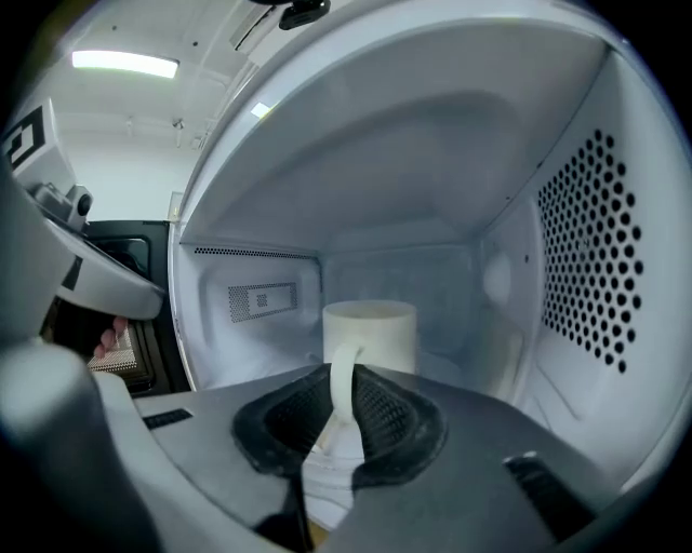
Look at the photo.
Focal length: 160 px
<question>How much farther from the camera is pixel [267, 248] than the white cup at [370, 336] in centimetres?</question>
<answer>Roughly 11.3 centimetres farther from the camera.</answer>
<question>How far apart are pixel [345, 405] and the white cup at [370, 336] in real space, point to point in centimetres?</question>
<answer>My estimate is 5.2 centimetres.</answer>
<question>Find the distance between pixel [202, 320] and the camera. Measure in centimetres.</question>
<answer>It's about 15.8 centimetres away.</answer>
